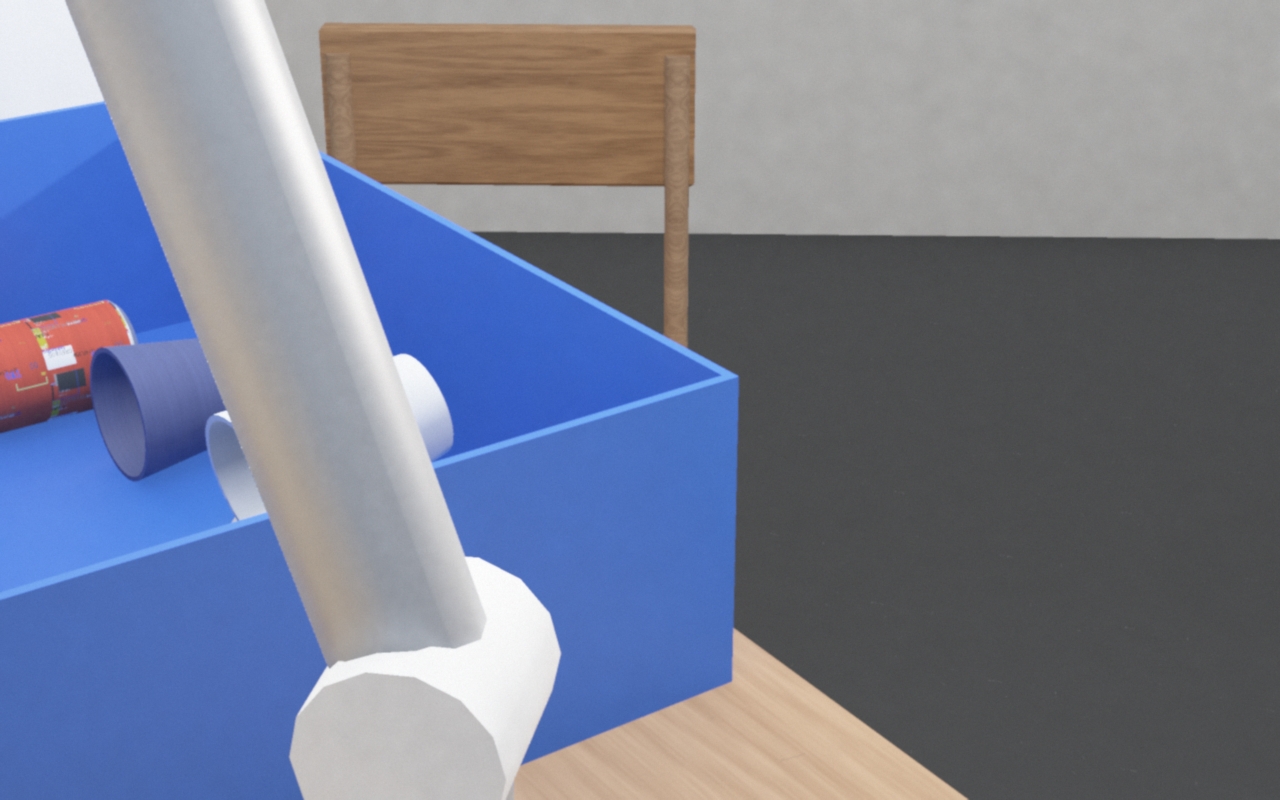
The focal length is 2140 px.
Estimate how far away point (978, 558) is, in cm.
302.8
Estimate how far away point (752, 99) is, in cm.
411.0
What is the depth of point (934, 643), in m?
2.82
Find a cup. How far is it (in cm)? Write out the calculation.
Location: (162, 399)
Endpoints: (133, 345), (179, 462)
Span in pixels = sqrt((179 - 133)**2 + (462 - 345)**2) = 126 px
Real span ~ 7.4 cm
Distance from the camera = focal length * real span / span in pixels = 2140 * 7.4 / 126 = 125.7 cm
